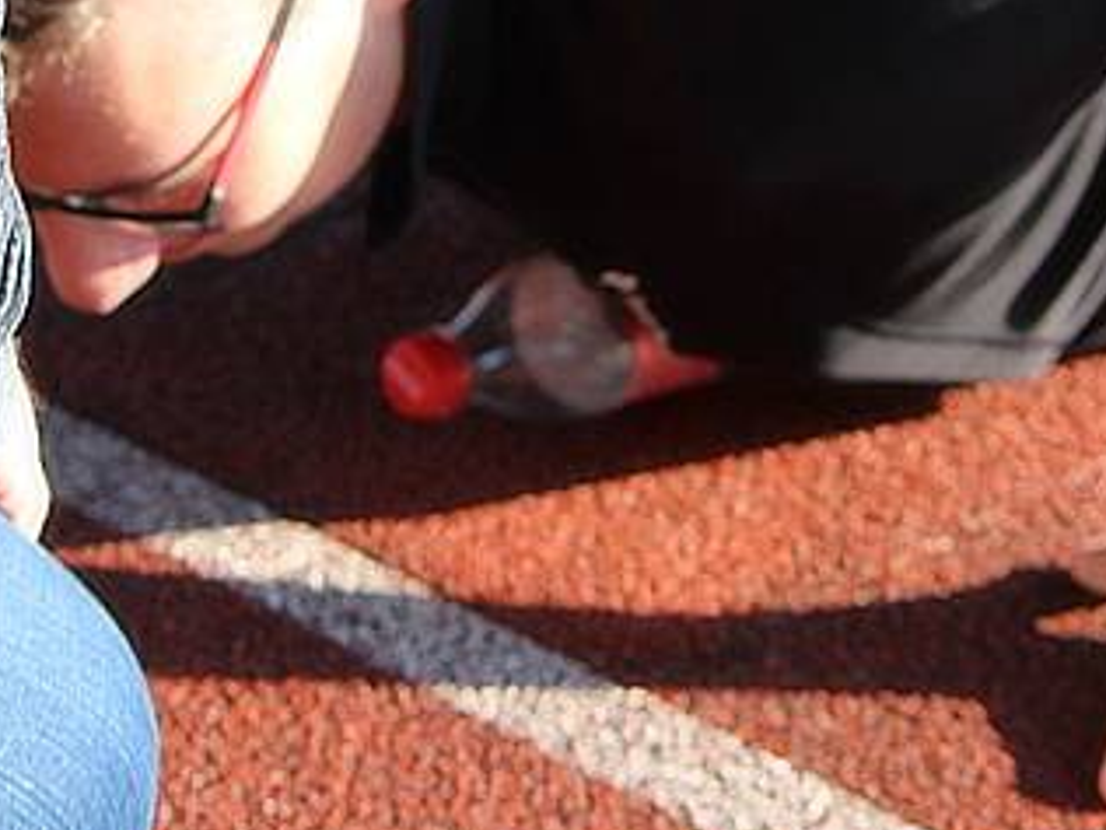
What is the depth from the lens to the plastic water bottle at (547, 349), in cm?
262.9
